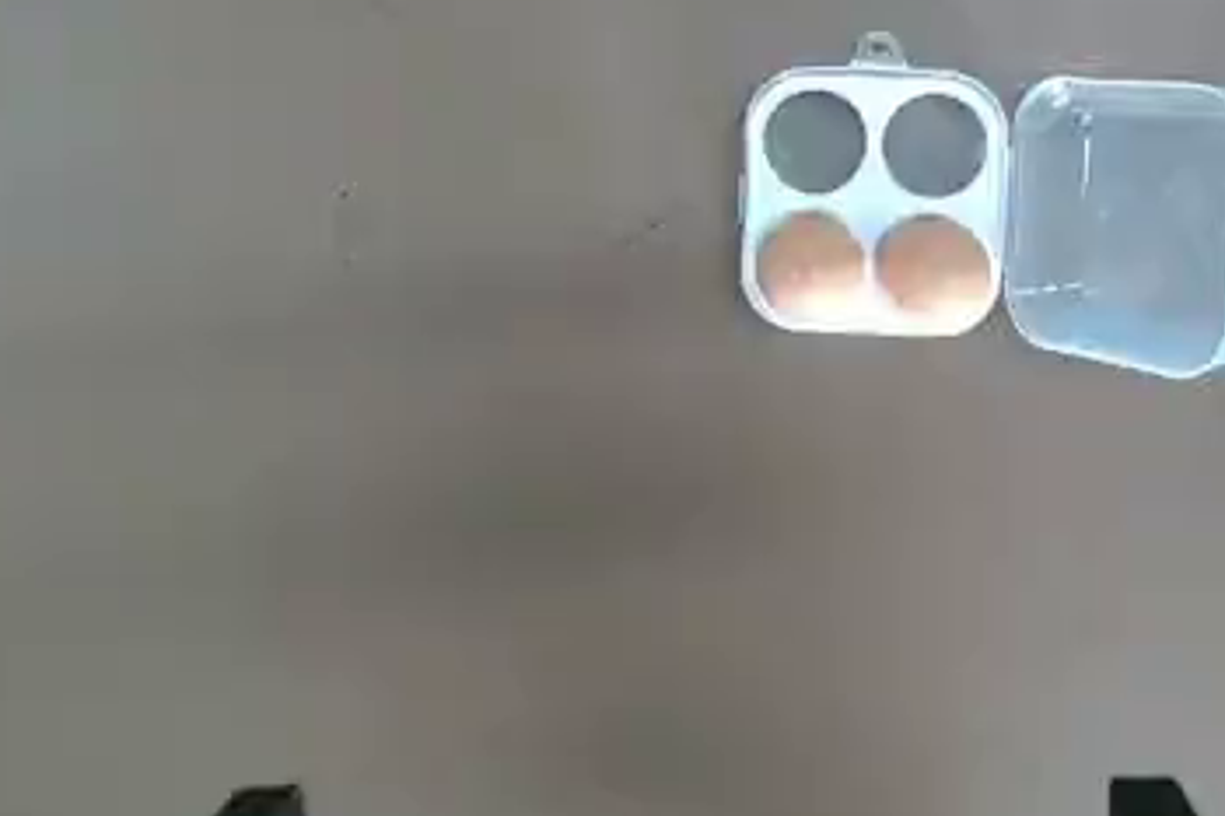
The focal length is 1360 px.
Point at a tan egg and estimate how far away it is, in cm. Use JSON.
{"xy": [936, 271], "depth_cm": 52.2}
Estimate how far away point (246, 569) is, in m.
0.603
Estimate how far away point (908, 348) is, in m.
0.571
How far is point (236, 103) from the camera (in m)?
0.571
